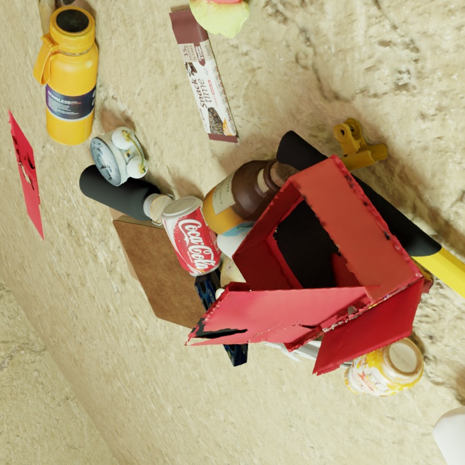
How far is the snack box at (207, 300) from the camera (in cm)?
90.4
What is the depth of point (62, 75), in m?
0.843
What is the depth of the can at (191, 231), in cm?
85.9
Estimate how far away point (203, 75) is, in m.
0.678
